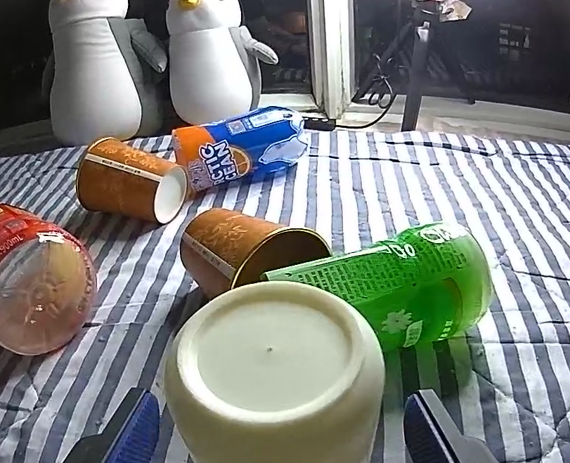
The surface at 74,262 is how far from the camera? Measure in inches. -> 10.2 inches
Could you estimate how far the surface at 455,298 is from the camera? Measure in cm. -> 21.8 centimeters
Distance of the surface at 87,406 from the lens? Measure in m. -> 0.223 meters
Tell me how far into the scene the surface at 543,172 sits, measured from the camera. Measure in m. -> 0.436 meters
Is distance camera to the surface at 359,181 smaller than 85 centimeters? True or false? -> true
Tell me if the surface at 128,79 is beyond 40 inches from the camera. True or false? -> false
